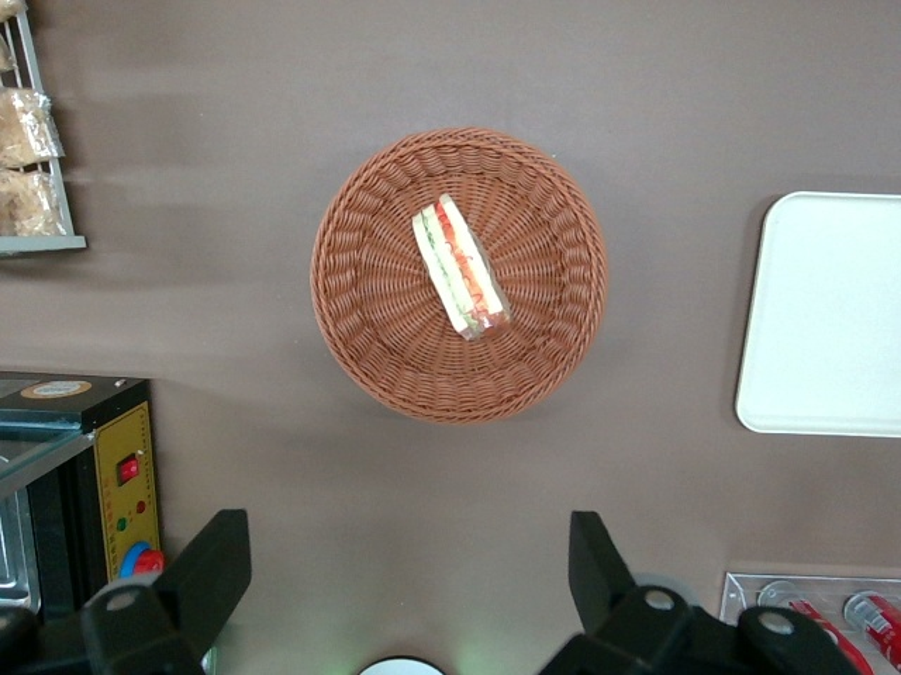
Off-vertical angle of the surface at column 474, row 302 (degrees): 62
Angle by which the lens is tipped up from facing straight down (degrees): 12
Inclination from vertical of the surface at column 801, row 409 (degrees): 88
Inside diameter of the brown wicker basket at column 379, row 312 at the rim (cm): 27
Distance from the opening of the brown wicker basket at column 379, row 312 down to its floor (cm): 5
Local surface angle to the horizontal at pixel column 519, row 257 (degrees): 1
